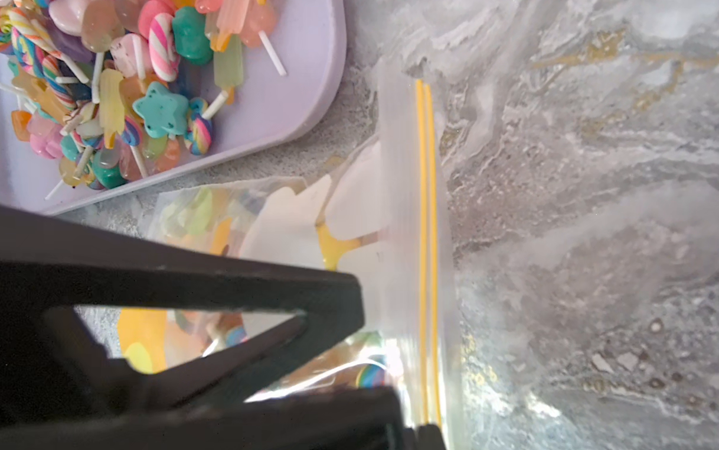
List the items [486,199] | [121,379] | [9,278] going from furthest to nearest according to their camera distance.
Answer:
[486,199] → [121,379] → [9,278]

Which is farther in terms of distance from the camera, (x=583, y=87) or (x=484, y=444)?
(x=484, y=444)

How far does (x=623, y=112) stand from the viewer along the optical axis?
0.103 meters

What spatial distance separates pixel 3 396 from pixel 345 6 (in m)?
0.150

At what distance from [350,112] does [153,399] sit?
11.1 centimetres

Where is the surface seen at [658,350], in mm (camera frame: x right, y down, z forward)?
(83, 33, 100)

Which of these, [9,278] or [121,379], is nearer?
[9,278]

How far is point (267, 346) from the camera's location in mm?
103

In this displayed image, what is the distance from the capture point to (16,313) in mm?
83

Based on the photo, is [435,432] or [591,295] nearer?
[435,432]

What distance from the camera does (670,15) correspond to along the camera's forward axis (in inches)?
3.74

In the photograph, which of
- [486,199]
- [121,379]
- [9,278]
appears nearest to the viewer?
[9,278]

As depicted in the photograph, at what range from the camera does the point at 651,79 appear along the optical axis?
98mm

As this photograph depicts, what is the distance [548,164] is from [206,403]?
11.2 cm

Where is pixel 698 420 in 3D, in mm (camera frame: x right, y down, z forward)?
(91, 49, 95)

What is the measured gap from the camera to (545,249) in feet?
0.388

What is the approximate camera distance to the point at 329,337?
0.337 feet

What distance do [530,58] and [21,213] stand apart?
0.132m

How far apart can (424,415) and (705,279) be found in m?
0.084

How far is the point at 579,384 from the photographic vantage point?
0.114m

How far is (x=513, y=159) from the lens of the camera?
123 millimetres

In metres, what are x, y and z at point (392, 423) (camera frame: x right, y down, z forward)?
(0.006, 0.032, 0.069)
